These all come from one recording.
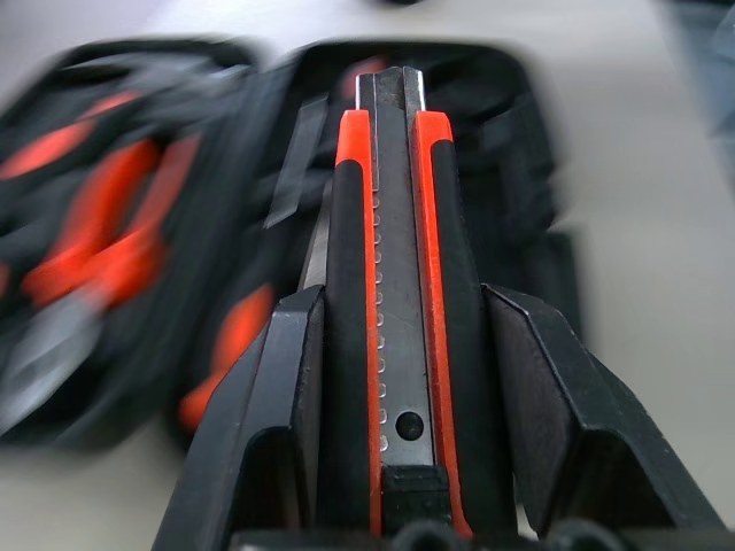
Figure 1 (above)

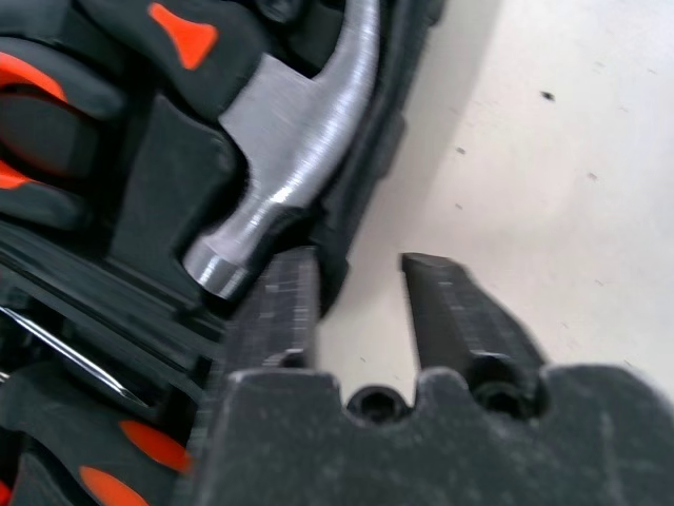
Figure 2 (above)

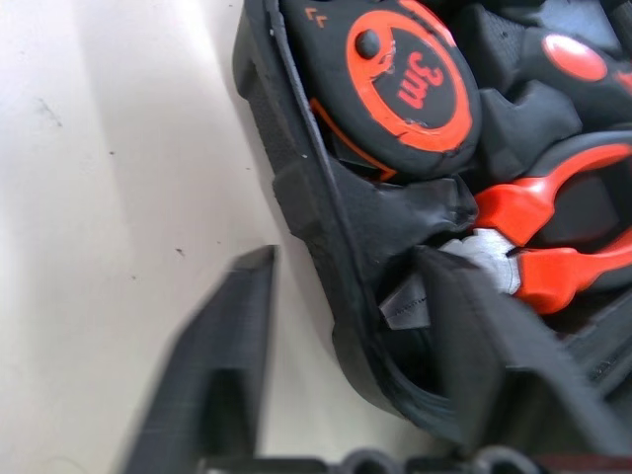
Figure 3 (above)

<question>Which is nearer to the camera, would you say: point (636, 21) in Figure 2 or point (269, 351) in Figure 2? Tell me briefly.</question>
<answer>Going with point (269, 351) in Figure 2.</answer>
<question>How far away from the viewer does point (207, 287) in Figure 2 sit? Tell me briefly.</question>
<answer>About 10.8 centimeters from the camera.</answer>
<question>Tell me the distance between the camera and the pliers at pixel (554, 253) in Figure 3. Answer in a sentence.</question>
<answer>It's roughly 11.9 centimeters from the lens.</answer>
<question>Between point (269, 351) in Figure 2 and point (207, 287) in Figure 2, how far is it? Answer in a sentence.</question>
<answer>The distance is about 4.9 centimeters.</answer>
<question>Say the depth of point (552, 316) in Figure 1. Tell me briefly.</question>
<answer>About 7.3 centimeters.</answer>
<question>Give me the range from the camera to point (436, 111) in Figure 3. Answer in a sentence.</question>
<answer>Its depth is about 11.2 centimeters.</answer>
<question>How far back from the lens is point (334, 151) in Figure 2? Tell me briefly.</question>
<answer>Maybe 10.3 centimeters.</answer>
